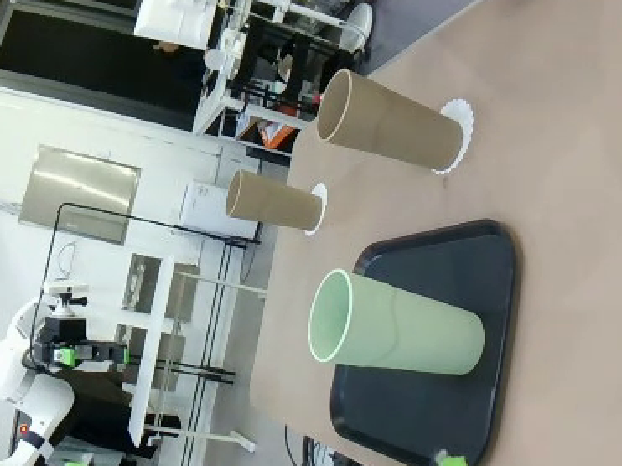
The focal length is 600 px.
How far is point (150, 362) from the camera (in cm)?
371.0
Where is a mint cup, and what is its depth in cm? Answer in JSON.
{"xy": [368, 324], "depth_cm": 51.0}
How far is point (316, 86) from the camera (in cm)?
319.6
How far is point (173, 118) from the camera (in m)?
4.672
